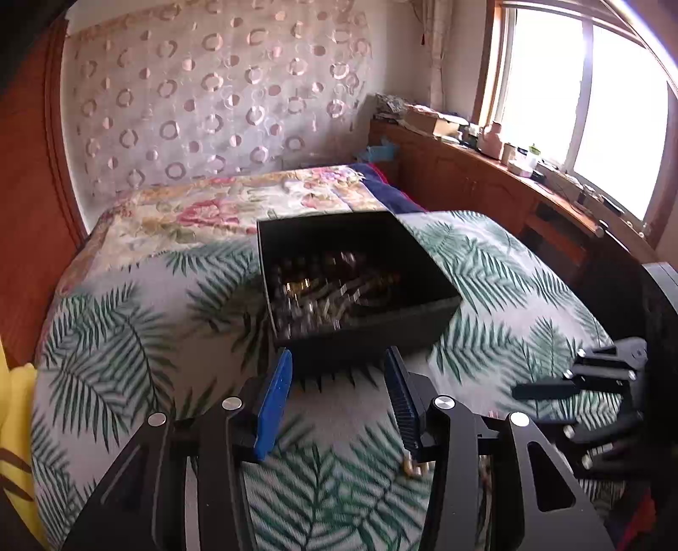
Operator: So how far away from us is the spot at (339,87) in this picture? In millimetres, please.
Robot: 1585 millimetres
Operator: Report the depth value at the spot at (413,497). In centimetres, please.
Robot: 12 centimetres
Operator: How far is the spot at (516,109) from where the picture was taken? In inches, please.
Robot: 47 inches
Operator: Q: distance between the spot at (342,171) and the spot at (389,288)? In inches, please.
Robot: 50 inches
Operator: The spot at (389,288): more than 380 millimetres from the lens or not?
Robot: nope
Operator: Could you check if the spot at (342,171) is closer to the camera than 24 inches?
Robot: nope
